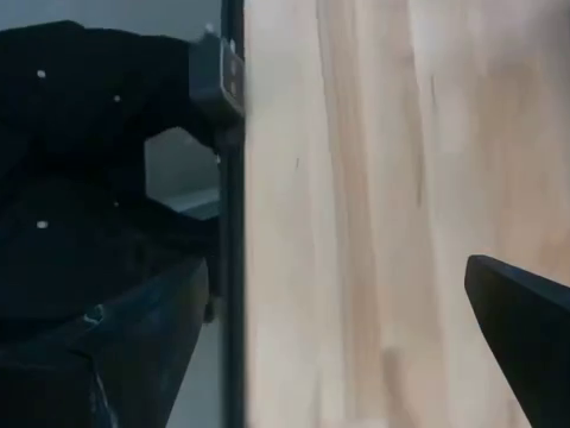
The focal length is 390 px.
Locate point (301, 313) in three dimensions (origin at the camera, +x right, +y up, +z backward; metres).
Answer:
(0.012, -0.072, -0.282)

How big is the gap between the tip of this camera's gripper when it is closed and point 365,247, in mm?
178

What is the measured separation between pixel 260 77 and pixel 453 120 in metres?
0.159

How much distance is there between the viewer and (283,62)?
32.2cm

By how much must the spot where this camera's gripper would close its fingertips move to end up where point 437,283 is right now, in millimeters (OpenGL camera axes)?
(90, -31, -158)

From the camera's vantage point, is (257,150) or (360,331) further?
(257,150)

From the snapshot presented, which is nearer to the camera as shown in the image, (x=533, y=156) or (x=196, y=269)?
(x=196, y=269)

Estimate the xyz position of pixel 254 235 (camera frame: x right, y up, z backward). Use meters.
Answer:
(-0.023, -0.017, -0.299)

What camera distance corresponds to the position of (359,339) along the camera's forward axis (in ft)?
0.887

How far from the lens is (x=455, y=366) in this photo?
0.254 metres

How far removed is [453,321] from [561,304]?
207 mm

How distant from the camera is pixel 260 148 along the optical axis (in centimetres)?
31.2

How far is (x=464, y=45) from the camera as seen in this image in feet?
0.965

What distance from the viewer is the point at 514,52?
285mm

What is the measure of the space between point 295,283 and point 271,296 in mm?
20

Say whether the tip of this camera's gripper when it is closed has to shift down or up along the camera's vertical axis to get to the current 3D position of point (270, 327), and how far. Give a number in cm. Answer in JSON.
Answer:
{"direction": "down", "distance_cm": 6.5}

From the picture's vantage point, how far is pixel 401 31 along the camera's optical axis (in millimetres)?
307

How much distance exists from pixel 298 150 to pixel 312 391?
17.9 centimetres

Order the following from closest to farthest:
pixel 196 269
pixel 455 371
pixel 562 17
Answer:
1. pixel 196 269
2. pixel 455 371
3. pixel 562 17

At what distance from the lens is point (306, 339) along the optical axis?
27.7 centimetres

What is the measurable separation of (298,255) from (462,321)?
0.411 feet

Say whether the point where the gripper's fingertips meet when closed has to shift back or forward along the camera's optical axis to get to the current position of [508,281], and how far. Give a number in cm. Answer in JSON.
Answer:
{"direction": "back", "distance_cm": 2.3}

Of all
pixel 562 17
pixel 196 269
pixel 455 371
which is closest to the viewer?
pixel 196 269

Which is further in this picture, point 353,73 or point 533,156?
point 353,73

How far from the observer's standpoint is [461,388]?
0.824 ft

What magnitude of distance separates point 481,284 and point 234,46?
0.993ft

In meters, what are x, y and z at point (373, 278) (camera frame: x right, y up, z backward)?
(0.065, -0.047, -0.276)
